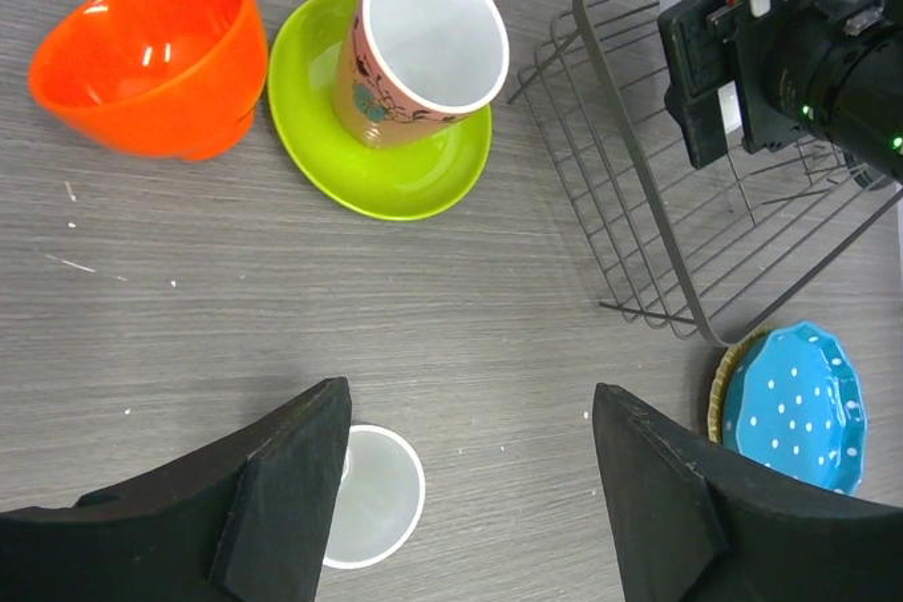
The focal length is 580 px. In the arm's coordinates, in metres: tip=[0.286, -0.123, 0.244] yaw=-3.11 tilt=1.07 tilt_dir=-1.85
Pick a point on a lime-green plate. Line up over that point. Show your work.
Lime-green plate: pixel (383, 165)
Where the gripper would land: (287, 387)
Offset right in the image ≈ 0.053 m
Offset up in the image ≈ 0.146 m
Image right, in the arm's axes = (cos(yaw), sin(yaw)) = (cos(-3.11), sin(-3.11)) = (-1.000, -0.032)
Image up, in the arm's axes = (-sin(yaw), cos(yaw)) = (0.032, -1.000)
Move = offset right × image right + offset up × image up = 0.053 × (-1.000, -0.032) + 0.146 × (0.032, -1.000) = (-0.048, -0.148) m
New position = tip + move = (0.286, -0.123) + (-0.048, -0.148) = (0.238, -0.271) m
Distance to move = √((-0.048)² + (-0.148)²) = 0.156 m
Lined up before the move (within 0.02 m)? 0.156 ≥ 0.02, so no
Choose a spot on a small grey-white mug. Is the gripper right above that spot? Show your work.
Small grey-white mug: pixel (383, 493)
Where the gripper would land: (287, 387)
Offset right in the image ≈ 0.040 m
Offset up in the image ≈ -0.056 m
Image right, in the arm's axes = (cos(yaw), sin(yaw)) = (cos(-3.11), sin(-3.11)) = (-1.000, -0.032)
Image up, in the arm's axes = (-sin(yaw), cos(yaw)) = (0.032, -1.000)
Move = offset right × image right + offset up × image up = 0.040 × (-1.000, -0.032) + (-0.056) × (0.032, -1.000) = (-0.042, 0.055) m
New position = tip + move = (0.286, -0.123) + (-0.042, 0.055) = (0.244, -0.068) m
Distance to move = √((-0.042)² + 0.055²) = 0.069 m
Lined up (within 0.02 m)? 0.069 ≥ 0.02, so no
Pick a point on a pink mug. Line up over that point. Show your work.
Pink mug: pixel (421, 60)
Where the gripper would land: (287, 387)
Offset right in the image ≈ 0.057 m
Offset up in the image ≈ 0.195 m
Image right, in the arm's axes = (cos(yaw), sin(yaw)) = (cos(-3.11), sin(-3.11)) = (-1.000, -0.032)
Image up, in the arm's axes = (-sin(yaw), cos(yaw)) = (0.032, -1.000)
Move = offset right × image right + offset up × image up = 0.057 × (-1.000, -0.032) + 0.195 × (0.032, -1.000) = (-0.051, -0.197) m
New position = tip + move = (0.286, -0.123) + (-0.051, -0.197) = (0.235, -0.320) m
Distance to move = √((-0.051)² + (-0.197)²) = 0.203 m
Lined up before the move (within 0.02 m)? 0.203 ≥ 0.02, so no
